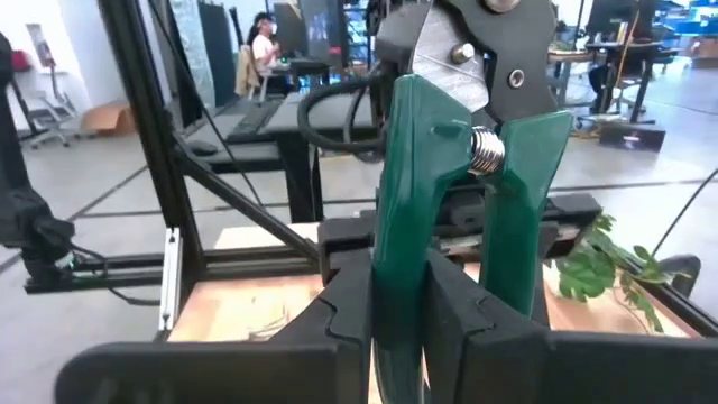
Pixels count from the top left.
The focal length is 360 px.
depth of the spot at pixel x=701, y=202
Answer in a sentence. The spot at pixel x=701, y=202 sits about 8 ft away.
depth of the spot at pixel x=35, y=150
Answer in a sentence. The spot at pixel x=35, y=150 sits about 14 ft away.
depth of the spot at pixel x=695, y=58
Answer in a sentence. The spot at pixel x=695, y=58 sits about 17 ft away.
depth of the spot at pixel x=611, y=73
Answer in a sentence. The spot at pixel x=611, y=73 sits about 13 ft away.
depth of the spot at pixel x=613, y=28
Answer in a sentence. The spot at pixel x=613, y=28 sits about 12 ft away.
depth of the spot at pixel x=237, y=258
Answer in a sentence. The spot at pixel x=237, y=258 sits about 2 ft away.
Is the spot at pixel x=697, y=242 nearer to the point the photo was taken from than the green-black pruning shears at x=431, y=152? No
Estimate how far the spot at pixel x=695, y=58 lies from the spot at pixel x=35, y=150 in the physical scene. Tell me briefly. roughly 28 ft
